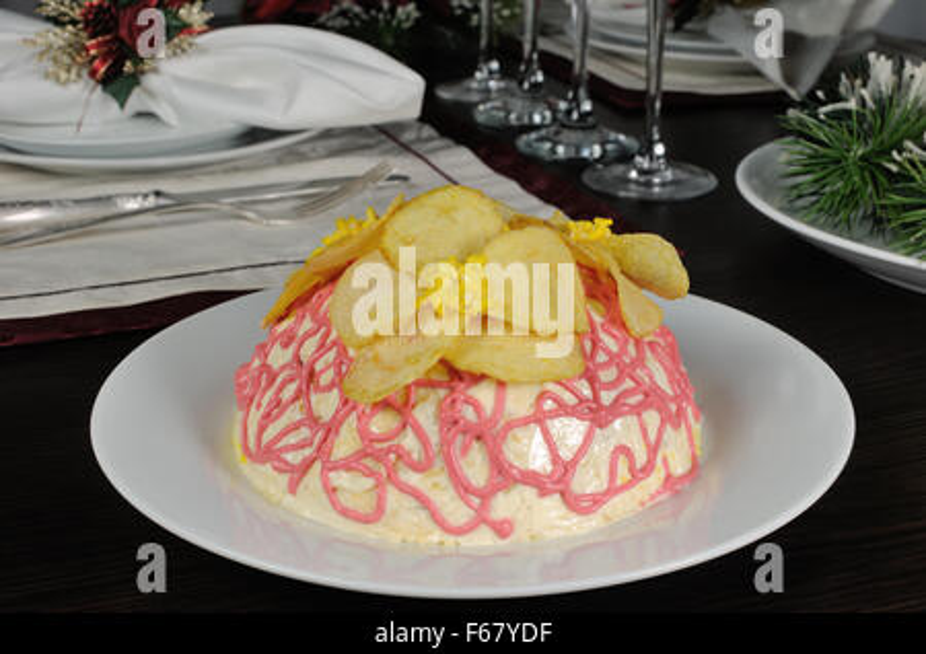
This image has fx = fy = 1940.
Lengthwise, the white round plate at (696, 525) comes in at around 24.8 centimeters.
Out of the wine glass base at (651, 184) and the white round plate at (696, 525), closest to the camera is the white round plate.
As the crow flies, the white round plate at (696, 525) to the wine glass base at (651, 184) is 48.1 centimeters.
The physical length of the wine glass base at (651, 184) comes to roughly 7.3 centimeters.
